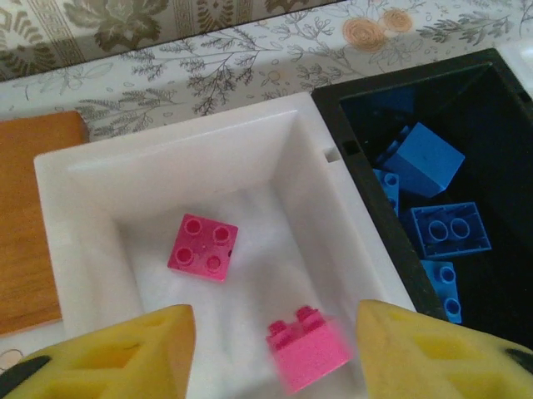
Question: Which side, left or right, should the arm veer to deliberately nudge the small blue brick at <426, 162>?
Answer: Right

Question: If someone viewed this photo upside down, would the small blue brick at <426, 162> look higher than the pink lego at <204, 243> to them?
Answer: No

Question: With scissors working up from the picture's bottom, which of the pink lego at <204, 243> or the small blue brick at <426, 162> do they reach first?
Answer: The pink lego

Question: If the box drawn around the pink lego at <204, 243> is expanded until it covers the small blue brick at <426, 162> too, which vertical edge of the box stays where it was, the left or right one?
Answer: Left

